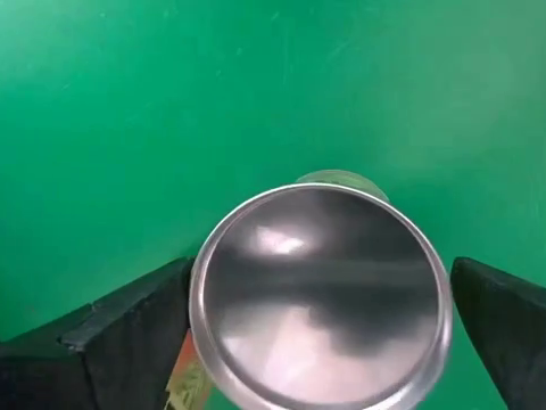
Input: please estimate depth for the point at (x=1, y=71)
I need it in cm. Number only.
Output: 20.7
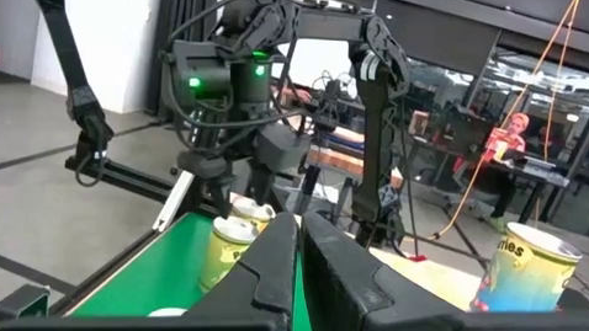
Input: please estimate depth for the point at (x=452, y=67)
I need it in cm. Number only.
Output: 412.2
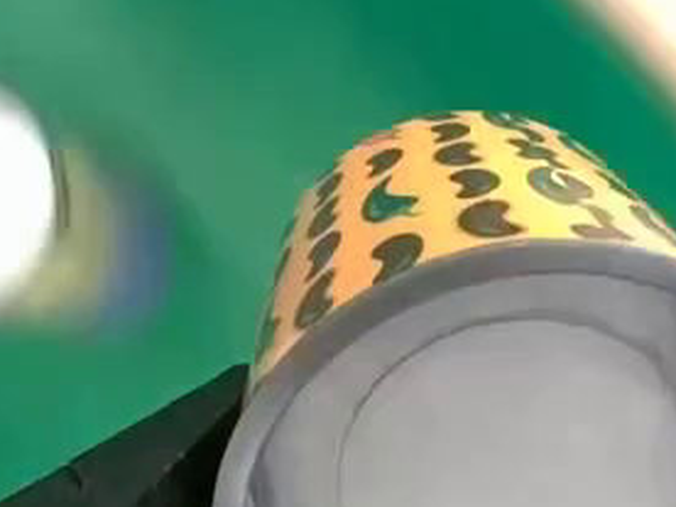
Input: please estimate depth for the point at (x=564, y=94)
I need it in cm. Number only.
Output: 32.7
